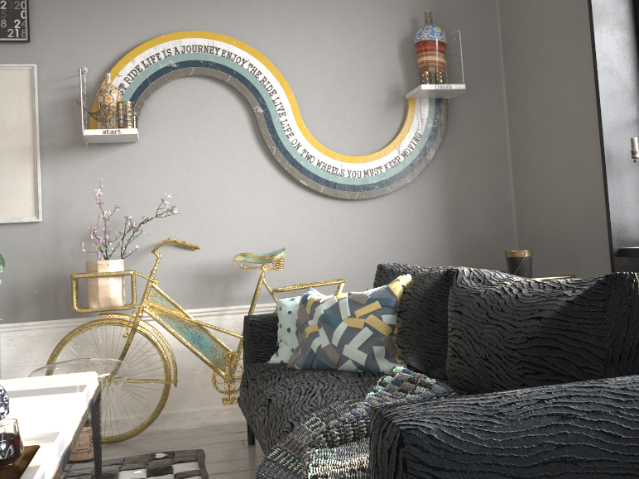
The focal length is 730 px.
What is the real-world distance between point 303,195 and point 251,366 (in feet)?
3.79

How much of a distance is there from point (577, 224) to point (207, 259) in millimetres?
1893

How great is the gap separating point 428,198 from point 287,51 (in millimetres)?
1142

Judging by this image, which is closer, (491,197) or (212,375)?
(212,375)

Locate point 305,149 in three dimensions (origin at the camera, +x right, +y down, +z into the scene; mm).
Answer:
(-74, -492, 3963)

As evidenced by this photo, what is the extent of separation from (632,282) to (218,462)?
2063 mm

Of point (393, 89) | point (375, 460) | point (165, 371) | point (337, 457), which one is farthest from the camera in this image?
point (393, 89)

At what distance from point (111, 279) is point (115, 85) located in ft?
3.33

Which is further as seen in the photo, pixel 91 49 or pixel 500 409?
pixel 91 49

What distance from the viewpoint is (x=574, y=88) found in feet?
11.6

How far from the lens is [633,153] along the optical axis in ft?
10.4

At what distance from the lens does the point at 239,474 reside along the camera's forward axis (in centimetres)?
298

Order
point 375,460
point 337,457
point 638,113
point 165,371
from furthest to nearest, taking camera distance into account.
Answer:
point 165,371
point 638,113
point 337,457
point 375,460

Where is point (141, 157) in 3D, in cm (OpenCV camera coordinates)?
(-93, -43, 382)

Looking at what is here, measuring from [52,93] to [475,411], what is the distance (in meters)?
3.10

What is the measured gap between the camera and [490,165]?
423 cm

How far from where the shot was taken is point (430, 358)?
2.57 meters

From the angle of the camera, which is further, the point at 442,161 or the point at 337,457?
the point at 442,161

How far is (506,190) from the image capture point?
13.9ft

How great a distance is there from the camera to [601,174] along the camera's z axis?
11.1 feet

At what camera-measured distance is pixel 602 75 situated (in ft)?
10.8

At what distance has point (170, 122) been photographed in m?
3.85

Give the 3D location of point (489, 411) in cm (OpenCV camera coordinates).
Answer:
(30, 31, 133)
